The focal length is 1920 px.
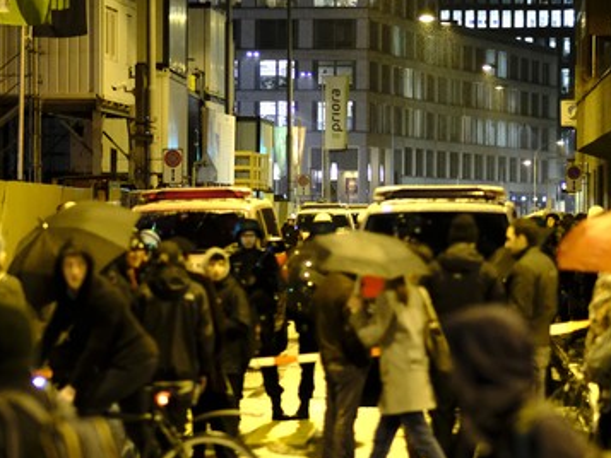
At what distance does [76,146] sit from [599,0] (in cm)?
1733

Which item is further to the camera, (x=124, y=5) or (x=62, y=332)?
(x=124, y=5)

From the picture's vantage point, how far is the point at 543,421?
4.97 meters

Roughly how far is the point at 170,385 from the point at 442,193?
10269 millimetres

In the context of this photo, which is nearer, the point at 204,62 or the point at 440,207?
the point at 440,207

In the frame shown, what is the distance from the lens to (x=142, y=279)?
1346cm

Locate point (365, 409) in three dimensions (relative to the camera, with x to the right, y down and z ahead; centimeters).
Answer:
(65, 194, 2069)

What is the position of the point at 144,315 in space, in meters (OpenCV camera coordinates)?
(-1.10, 0.59, 13.15)

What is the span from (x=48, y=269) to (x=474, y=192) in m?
9.74

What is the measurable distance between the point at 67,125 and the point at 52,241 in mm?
40343

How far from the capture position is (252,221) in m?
22.2

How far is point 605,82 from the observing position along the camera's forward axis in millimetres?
47232

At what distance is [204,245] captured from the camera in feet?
77.7

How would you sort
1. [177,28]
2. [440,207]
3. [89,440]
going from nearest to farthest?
[89,440] < [440,207] < [177,28]

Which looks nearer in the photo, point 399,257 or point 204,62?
point 399,257

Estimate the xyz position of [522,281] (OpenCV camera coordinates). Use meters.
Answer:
(1.64, 0.39, 14.50)

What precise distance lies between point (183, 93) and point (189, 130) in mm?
3512

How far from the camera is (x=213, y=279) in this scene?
15813 millimetres

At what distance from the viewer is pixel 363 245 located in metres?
12.3

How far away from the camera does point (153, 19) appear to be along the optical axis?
49174mm

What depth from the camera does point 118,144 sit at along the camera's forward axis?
175 feet

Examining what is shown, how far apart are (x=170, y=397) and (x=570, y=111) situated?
2266 inches

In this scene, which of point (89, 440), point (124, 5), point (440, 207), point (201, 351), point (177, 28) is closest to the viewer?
point (89, 440)
